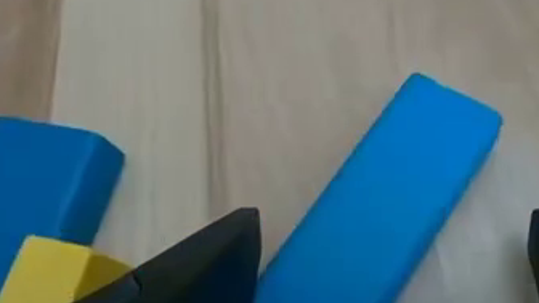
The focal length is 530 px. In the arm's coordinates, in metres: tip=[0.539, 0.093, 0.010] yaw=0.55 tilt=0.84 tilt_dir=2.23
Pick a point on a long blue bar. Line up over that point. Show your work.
Long blue bar: at (372, 242)
Where the gripper would land: (399, 227)
Error right in the picture: about -0.006 m
Error up in the picture: about -0.004 m
Picture right, in the arm's axes = (cos(yaw), sin(yaw)) = (cos(0.55), sin(0.55)) = (0.853, 0.523)
Picture up, in the arm's axes = (-sin(yaw), cos(yaw)) = (-0.523, 0.853)
Move = error right * picture right + error up * picture up = -0.006 * (0.853, 0.523) + (-0.004) * (-0.523, 0.853) = (-0.003, -0.007) m
Goal = tip + move = (0.539, 0.093) + (-0.003, -0.007) = (0.536, 0.086) m
Distance to move = sqrt((-0.003)^2 + (-0.007)^2) = 0.008 m
Lined up already (within 0.02 m)? 0.008 < 0.02, so yes
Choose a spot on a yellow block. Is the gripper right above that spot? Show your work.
Yellow block: at (53, 281)
Where the gripper would land: (399, 227)
Error right in the picture: about -0.064 m
Error up in the picture: about -0.012 m
Picture right, in the arm's axes = (cos(yaw), sin(yaw)) = (cos(0.55), sin(0.55)) = (0.853, 0.523)
Picture up, in the arm's axes = (-sin(yaw), cos(yaw)) = (-0.523, 0.853)
Move = error right * picture right + error up * picture up = -0.064 * (0.853, 0.523) + (-0.012) * (-0.523, 0.853) = (-0.048, -0.044) m
Goal = tip + move = (0.539, 0.093) + (-0.048, -0.044) = (0.491, 0.049) m
Distance to move = sqrt((-0.048)^2 + (-0.044)^2) = 0.065 m
Lined up (within 0.02 m)? 0.065 >= 0.02, so no
